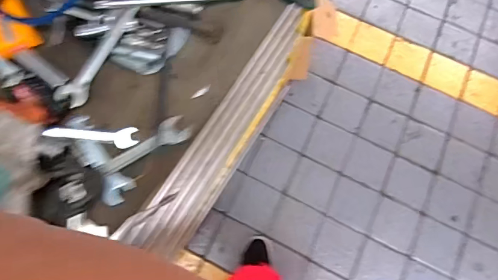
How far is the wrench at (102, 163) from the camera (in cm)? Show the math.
Opposite edges: (67, 121), (124, 200)
Real size across the line of sight ≈ 10.4 cm
Size in pixels = √((124 - 67)² + (200 - 121)²) = 97 px
Focal length ≈ 380 px
Distance = focal length · real size / size in pixels = 380 · 10.4 / 97 = 40.7 cm
